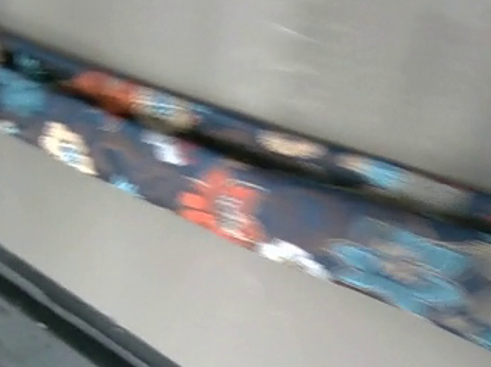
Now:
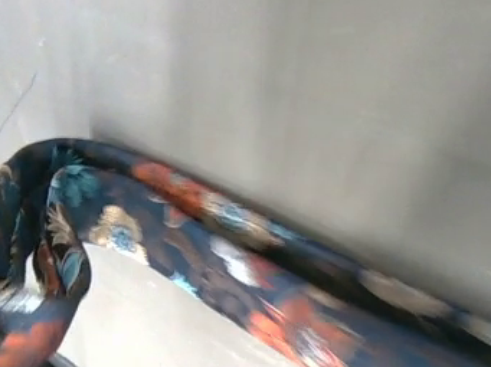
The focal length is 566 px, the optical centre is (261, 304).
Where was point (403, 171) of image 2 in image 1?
out of view
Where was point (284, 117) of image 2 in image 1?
out of view
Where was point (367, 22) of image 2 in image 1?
out of view
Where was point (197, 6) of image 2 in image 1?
out of view
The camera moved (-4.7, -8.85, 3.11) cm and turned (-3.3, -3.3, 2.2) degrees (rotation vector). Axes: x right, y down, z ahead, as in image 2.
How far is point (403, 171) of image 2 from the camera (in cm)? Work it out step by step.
Same point in image 1: out of view, so can't triangulate
Estimated depth ≈ 13.4 cm
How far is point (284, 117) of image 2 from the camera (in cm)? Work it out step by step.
Same point in image 1: out of view, so can't triangulate
Estimated depth ≈ 14.6 cm
